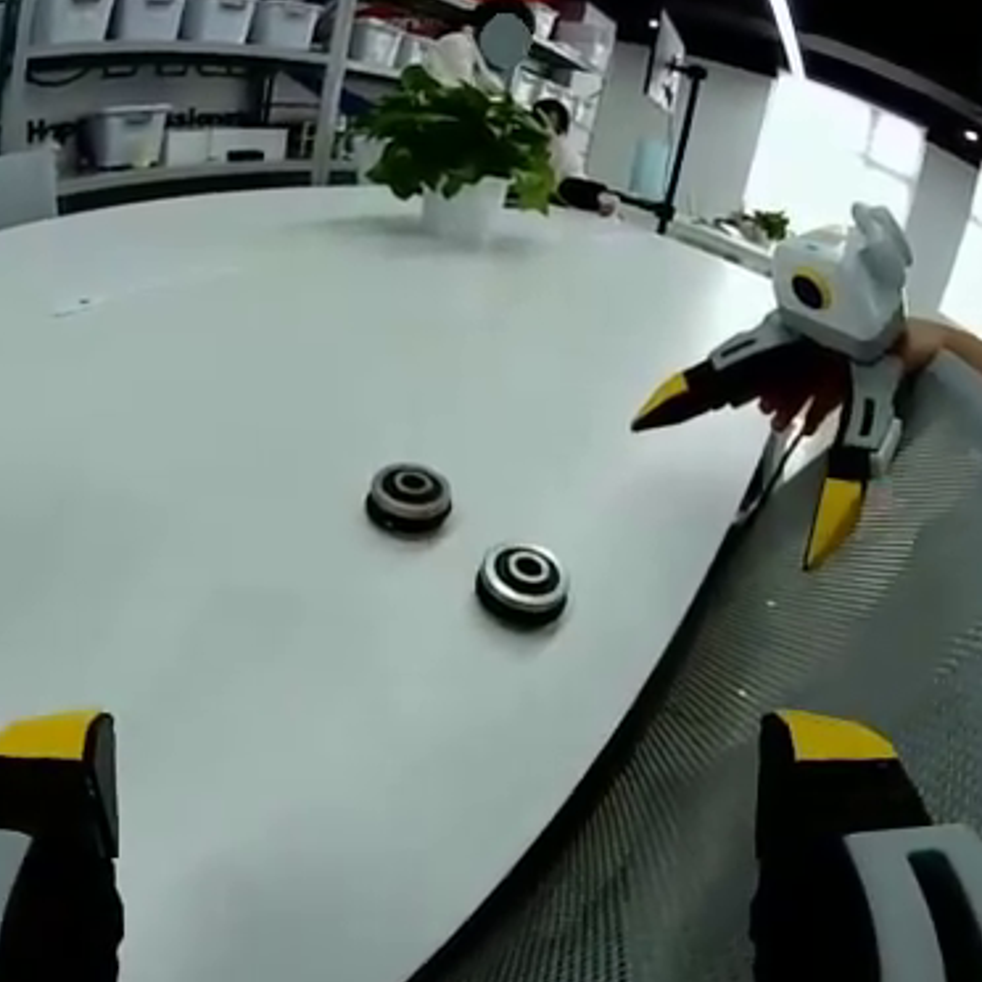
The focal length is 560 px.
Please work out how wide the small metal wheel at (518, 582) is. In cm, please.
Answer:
around 4.2 centimeters
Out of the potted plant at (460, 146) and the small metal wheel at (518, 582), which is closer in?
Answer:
the small metal wheel
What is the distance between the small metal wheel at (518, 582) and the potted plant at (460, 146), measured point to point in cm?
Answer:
around 79.1 centimeters
